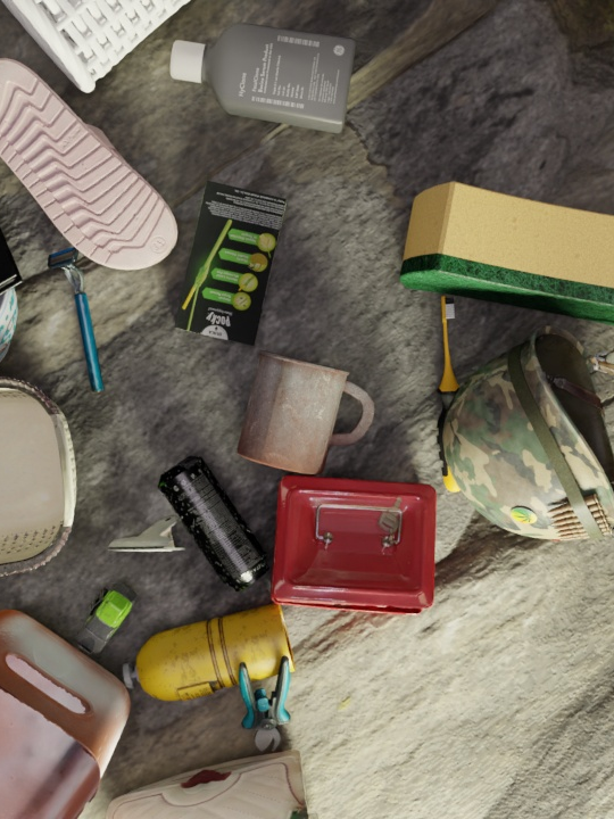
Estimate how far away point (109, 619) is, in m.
1.016
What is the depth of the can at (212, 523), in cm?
103.4
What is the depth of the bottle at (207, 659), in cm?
103.3
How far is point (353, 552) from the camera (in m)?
0.968
